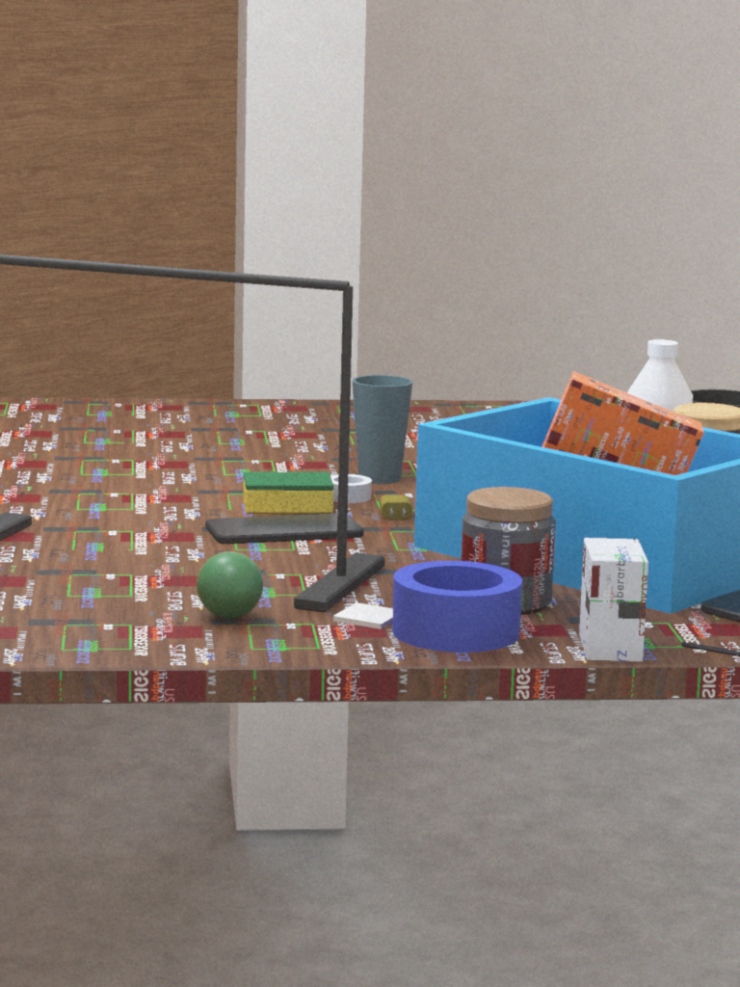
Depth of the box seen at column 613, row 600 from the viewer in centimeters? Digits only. 184
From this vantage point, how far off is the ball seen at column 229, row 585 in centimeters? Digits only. 190
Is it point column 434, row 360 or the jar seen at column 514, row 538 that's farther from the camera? point column 434, row 360
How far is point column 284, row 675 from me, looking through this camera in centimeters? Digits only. 181
